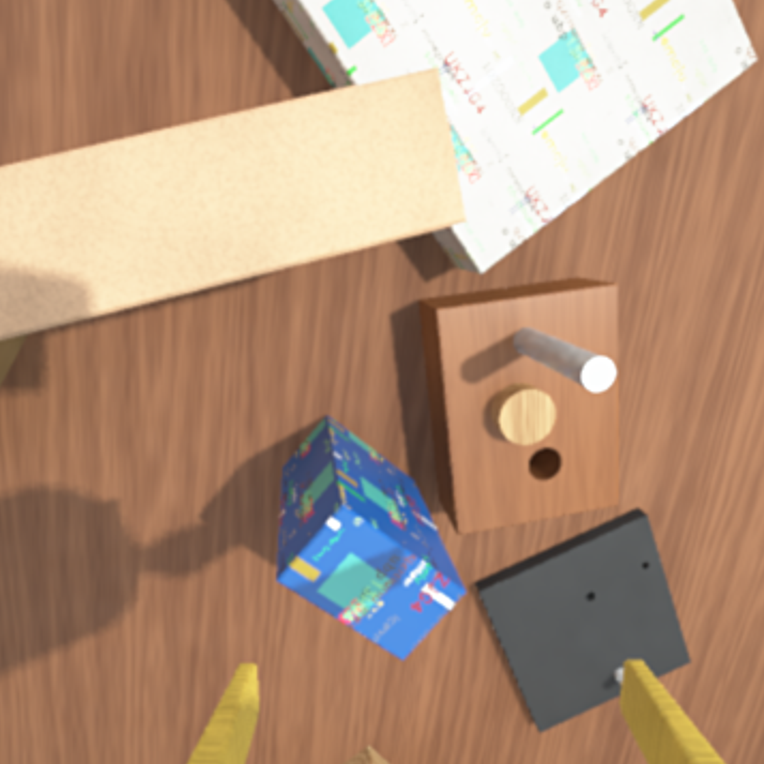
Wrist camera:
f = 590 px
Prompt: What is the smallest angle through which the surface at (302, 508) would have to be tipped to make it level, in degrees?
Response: about 90 deg

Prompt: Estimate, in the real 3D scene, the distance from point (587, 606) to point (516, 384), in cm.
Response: about 14 cm

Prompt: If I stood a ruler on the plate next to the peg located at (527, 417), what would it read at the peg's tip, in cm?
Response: about 1 cm

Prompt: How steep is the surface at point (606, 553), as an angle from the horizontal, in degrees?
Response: about 0 deg

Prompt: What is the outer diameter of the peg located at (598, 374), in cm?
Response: about 1 cm

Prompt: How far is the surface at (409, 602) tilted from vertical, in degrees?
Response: about 90 deg

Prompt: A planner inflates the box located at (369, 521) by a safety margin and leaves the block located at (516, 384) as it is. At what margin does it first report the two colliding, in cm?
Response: about 1 cm

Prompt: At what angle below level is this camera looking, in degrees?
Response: about 74 deg

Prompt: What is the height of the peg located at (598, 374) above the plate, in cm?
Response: about 6 cm

